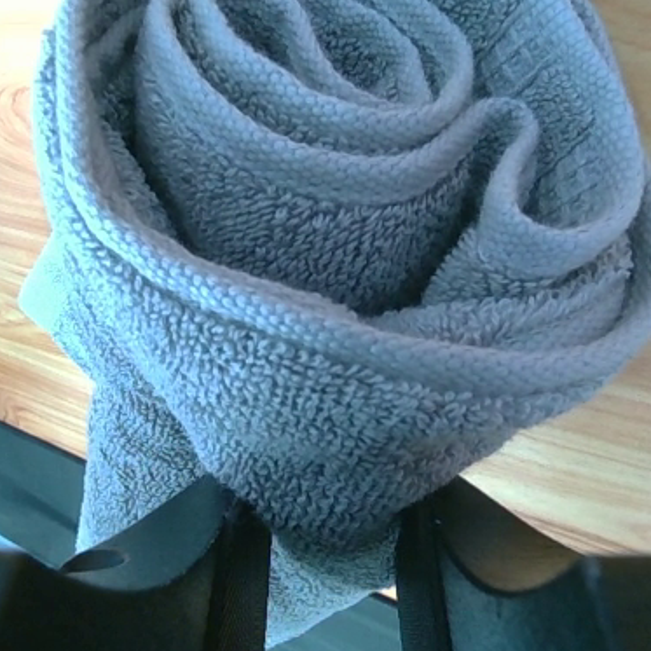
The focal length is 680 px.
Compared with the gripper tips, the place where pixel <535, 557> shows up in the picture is lower.
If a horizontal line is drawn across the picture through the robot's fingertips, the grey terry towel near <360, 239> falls above it.
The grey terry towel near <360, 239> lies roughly 5.9 cm from the fingertips.
